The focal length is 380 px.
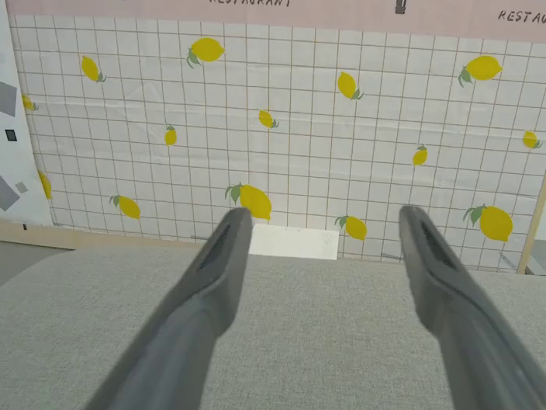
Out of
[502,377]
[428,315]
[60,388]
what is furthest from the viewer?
[60,388]

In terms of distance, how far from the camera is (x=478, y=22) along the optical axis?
2.315 ft

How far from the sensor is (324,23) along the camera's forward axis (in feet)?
2.498

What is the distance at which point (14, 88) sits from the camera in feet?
3.108

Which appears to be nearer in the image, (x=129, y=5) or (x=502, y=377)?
(x=502, y=377)

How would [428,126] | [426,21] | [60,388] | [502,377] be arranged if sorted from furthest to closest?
[428,126] → [426,21] → [60,388] → [502,377]

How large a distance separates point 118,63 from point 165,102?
132 millimetres

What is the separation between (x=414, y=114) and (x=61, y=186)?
91.0cm

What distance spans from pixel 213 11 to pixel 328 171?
16.66 inches

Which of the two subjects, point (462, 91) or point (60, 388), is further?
point (462, 91)

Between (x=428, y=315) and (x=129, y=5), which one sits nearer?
(x=428, y=315)

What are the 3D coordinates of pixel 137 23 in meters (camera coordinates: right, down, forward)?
(-0.292, -0.392, 0.830)

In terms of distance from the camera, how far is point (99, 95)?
917 millimetres

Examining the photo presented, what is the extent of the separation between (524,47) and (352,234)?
0.551 metres

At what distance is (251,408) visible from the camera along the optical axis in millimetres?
258

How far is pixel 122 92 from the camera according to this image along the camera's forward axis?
35.57 inches

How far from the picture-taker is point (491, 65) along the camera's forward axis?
731mm

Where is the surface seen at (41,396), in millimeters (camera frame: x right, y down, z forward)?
(-161, 133, 278)

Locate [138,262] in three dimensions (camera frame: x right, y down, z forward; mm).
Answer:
(-151, 64, 445)

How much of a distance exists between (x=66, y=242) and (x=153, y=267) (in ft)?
2.700

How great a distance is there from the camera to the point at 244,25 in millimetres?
791

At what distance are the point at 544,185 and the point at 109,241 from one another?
3.639 feet

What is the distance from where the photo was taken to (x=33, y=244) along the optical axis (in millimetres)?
1152
